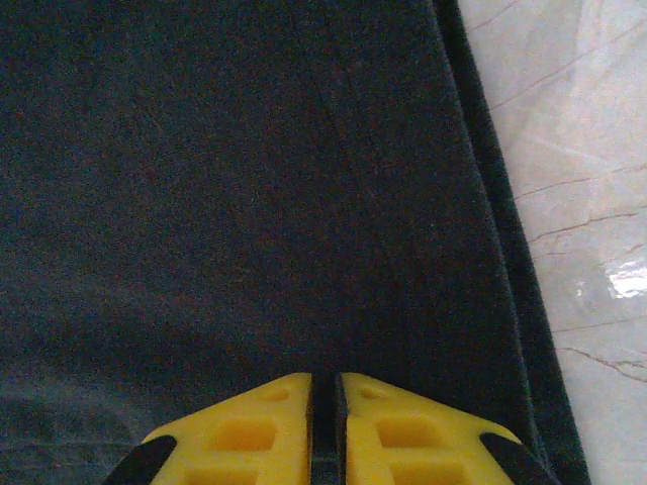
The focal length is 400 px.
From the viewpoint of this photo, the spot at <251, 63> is 0.081 meters away.
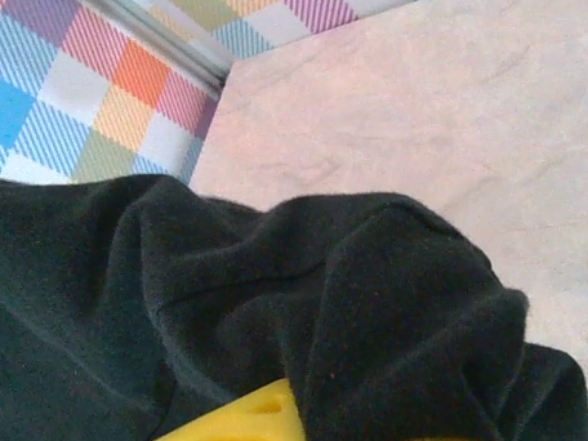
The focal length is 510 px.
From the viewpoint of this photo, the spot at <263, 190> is 0.708 meters away.
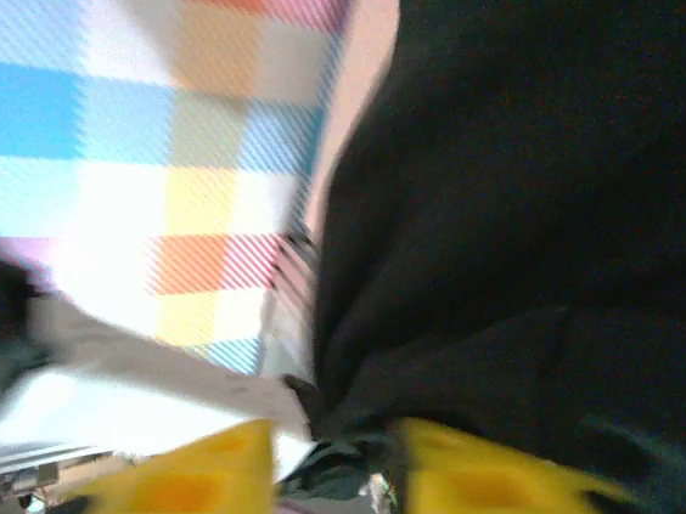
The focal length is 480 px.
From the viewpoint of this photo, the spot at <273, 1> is 0.507 meters away.
